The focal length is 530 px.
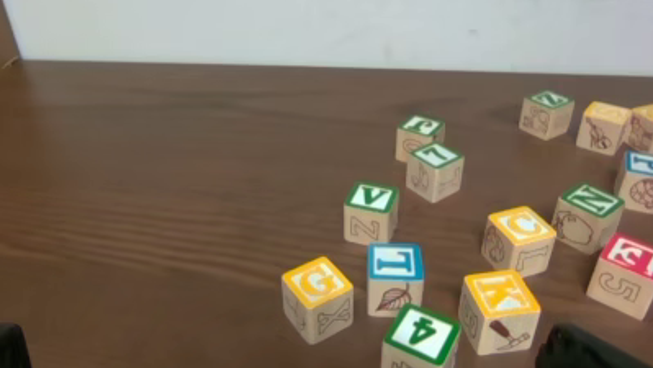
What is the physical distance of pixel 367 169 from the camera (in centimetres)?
44.2

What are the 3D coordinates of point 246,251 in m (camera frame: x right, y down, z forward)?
(-0.055, 0.046, 0.362)

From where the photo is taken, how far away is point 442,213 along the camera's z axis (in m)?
0.39

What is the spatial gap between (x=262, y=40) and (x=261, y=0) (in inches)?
1.80

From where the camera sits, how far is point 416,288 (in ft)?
0.98

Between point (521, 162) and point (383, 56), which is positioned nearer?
point (521, 162)

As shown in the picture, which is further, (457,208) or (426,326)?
(457,208)

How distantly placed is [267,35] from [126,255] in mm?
346

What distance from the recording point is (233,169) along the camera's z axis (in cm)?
44.6

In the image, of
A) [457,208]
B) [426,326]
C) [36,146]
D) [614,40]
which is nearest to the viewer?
[426,326]

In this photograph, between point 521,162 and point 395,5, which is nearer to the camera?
point 521,162

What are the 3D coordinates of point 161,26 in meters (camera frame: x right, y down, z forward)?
(-0.202, -0.192, 0.627)

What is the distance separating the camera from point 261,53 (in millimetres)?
627

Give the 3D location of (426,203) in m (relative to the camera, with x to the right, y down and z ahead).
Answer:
(0.072, 0.014, 0.401)

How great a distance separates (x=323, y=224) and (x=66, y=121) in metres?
0.32

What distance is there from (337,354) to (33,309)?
19.0 centimetres

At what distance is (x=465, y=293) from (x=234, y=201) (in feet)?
0.62

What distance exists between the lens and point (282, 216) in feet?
1.29

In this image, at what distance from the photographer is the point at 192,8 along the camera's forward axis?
0.61 metres

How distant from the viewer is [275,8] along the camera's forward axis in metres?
0.59

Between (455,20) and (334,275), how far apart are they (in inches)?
14.89

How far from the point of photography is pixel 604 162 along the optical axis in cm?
44.2

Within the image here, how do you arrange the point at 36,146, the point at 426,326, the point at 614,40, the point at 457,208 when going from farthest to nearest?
the point at 614,40, the point at 36,146, the point at 457,208, the point at 426,326
